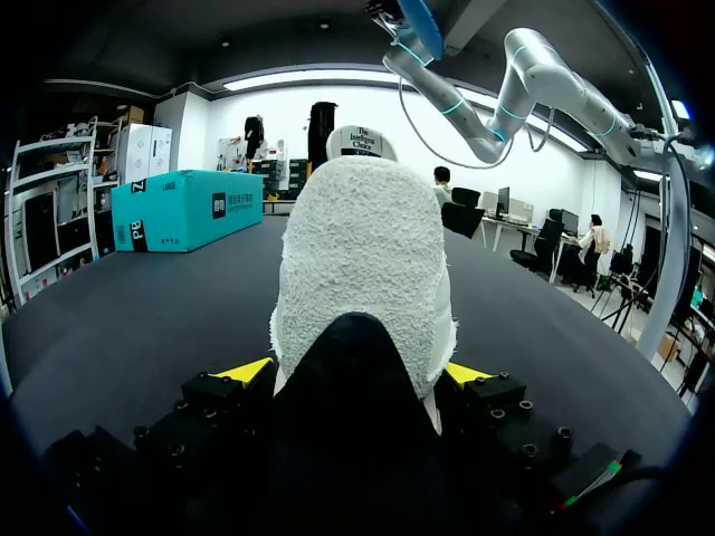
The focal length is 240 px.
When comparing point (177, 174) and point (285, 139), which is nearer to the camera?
point (177, 174)

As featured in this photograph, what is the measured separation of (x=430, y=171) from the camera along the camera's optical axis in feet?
9.542

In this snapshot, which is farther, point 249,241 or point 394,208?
point 249,241

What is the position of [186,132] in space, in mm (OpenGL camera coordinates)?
(-2413, 2026, -2254)

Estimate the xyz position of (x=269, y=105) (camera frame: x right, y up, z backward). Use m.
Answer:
(-1.246, 2.467, -2.637)

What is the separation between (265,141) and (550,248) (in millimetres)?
3996

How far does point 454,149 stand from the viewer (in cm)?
279.0

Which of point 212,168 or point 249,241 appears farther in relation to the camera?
point 212,168

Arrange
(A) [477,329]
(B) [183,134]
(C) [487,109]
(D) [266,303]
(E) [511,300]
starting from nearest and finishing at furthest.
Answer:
(A) [477,329] → (D) [266,303] → (E) [511,300] → (B) [183,134] → (C) [487,109]

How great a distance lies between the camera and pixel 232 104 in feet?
8.524

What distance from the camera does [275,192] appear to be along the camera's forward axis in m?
2.680

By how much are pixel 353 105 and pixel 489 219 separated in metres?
2.377

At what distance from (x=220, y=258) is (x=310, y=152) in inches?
84.66

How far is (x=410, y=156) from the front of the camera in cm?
285.4

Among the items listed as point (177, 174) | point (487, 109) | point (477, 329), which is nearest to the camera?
point (477, 329)

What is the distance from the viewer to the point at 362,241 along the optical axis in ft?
0.235

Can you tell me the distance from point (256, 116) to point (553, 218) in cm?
387.8

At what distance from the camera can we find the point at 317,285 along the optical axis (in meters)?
0.073

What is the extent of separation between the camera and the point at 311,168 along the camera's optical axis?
221.7 centimetres

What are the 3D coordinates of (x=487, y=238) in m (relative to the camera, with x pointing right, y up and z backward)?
(1.869, 0.504, -2.932)

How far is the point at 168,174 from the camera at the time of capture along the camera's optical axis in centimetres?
30.5

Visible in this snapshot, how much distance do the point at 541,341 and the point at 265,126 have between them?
3.679 meters

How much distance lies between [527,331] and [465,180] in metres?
3.376
